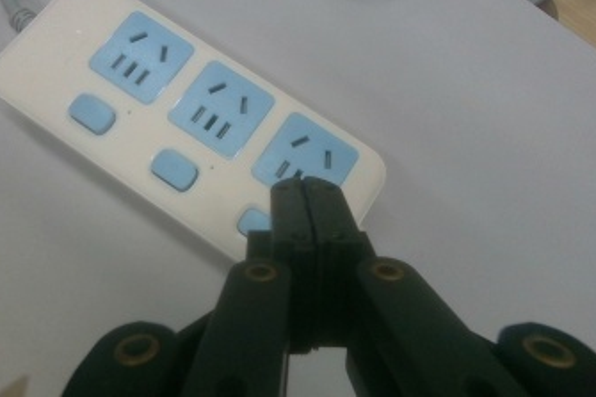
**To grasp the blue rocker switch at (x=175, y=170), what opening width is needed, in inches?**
0.5 inches.

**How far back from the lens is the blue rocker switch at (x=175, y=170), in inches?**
6.1 inches.

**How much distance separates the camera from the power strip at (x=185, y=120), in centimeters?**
16.1 centimeters.

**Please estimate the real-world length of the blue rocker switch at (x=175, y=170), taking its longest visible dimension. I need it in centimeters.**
1.8 centimeters.

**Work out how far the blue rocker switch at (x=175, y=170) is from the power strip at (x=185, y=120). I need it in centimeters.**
2.2 centimeters.

